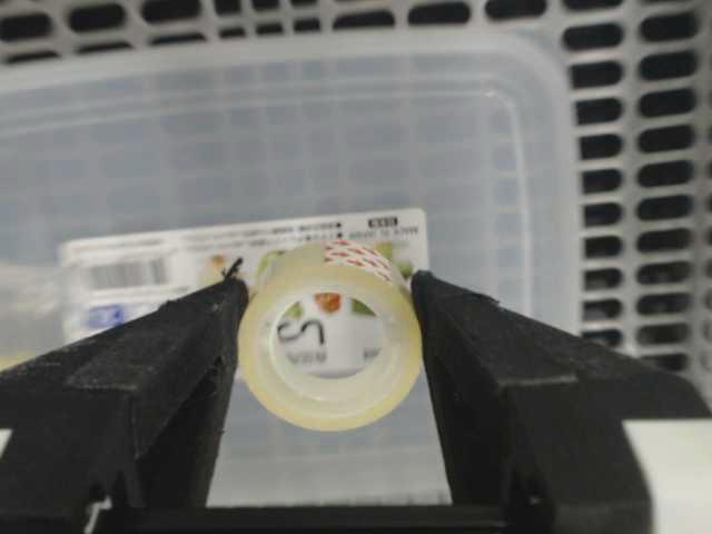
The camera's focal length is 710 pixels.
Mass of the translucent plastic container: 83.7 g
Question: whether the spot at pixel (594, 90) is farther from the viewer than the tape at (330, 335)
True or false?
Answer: True

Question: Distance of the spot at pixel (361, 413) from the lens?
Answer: 16.0cm

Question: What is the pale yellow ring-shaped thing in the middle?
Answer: It looks like a roll of tape.

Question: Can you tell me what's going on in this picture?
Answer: Two black gripper fingers are on either side of a roll of tape above a translucent plastic container with a printed package in it.

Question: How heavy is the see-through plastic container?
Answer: 83.7 g

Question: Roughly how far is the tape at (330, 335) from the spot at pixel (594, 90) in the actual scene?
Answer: 15.0cm

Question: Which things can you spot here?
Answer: Roll of tape, black gripper fingers, translucent container, printed package, grey surface with slots

